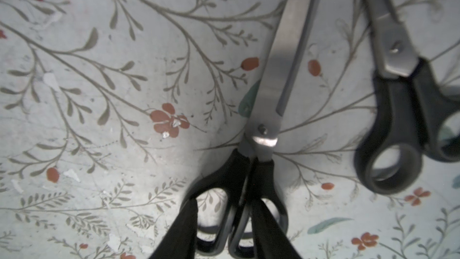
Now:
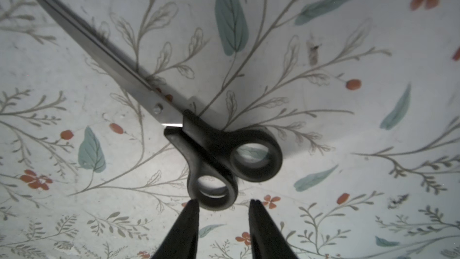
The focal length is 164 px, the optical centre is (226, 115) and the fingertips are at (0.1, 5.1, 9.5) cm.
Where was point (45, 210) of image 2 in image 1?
[152, 166]
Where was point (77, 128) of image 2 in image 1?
[268, 58]
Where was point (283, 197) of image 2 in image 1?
[433, 192]
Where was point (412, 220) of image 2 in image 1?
out of view
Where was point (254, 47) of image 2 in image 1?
out of view
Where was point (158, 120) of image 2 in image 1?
[375, 65]
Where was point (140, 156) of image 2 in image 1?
[317, 110]
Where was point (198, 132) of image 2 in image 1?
[427, 87]
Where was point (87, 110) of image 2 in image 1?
[297, 36]
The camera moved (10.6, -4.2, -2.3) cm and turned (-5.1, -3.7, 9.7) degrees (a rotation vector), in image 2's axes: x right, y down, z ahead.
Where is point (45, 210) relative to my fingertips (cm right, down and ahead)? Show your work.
In image 1: (152, 166)
Lens distortion: small
Corrected for the turn = (152, 166) rotated by (5.1, 3.7, -9.7) degrees = (174, 160)
Parallax in x = 174 - 45 = 129 px
Pixels from centre = 174 - 226 = -52 px
Depth = (focal length * move right - pixels from centre * move ahead) / parallax = (164 * 10.6 - (-52) * (-2.3)) / 129 = (1738.4 - 119.6) / 129 = 1618.8 / 129 = 12.5 cm
Right of the camera: about -13.8 cm
Down from the camera: about 6.8 cm
From the fingertips = (right, down, depth) - fingertips = (-13.8, 6.8, 12.5) - (0.1, 5.1, 9.5) = (-13.9, 1.7, 3.0) cm
Would the fingertips close on that exact spot? no
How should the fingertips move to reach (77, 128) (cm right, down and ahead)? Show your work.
In image 1: (268, 58)
Lens distortion: small
Corrected for the turn = (268, 58) rotated by (5.1, 3.7, -9.7) degrees = (269, 32)
Parallax in x = 269 - 77 = 192 px
Pixels from centre = 269 - 226 = 43 px
Depth = (focal length * move right - pixels from centre * move ahead) / parallax = (164 * 10.6 - 43 * (-2.3)) / 192 = (1738.4 - (-98.9)) / 192 = 1837.3 / 192 = 9.6 cm
Right of the camera = (x - centre x) * depth / focal length = (77 - 226) * 9.6 / 164 = -8.7 cm
Down from the camera = (y - centre y) * depth / focal length = (128 - 115) * 9.6 / 164 = 0.8 cm
From the fingertips = (right, down, depth) - fingertips = (-8.7, 0.8, 9.6) - (0.1, 5.1, 9.5) = (-8.8, -4.3, 0.1) cm
Would the fingertips close on that exact spot? no
